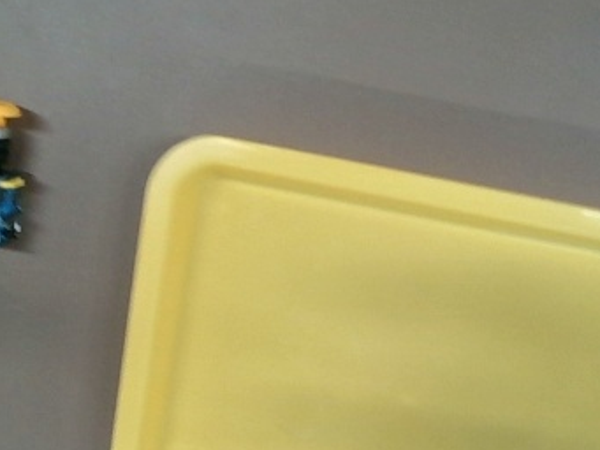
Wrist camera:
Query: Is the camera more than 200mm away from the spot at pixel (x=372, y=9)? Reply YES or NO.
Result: YES.
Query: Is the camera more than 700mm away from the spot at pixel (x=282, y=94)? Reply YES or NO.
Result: NO.
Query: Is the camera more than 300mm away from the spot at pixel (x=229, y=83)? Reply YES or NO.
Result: YES.
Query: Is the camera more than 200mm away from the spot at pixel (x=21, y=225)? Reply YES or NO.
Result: YES.
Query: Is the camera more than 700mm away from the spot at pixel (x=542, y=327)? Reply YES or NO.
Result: NO.
